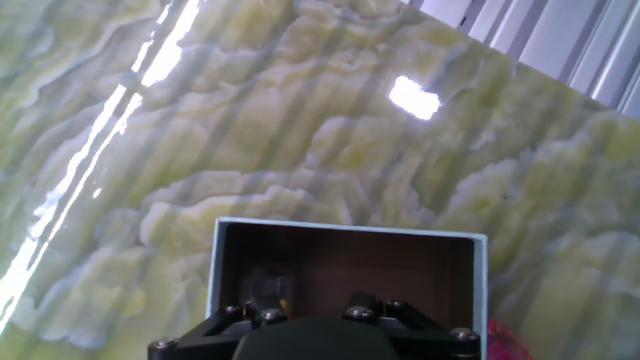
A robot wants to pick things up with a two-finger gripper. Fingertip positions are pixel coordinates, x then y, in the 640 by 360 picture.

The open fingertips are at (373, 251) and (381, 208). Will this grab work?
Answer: Yes

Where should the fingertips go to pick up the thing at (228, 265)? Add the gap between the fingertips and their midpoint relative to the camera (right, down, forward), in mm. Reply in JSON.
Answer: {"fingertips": [[348, 249], [350, 207]], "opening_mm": 25, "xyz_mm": [16, 32, 271]}

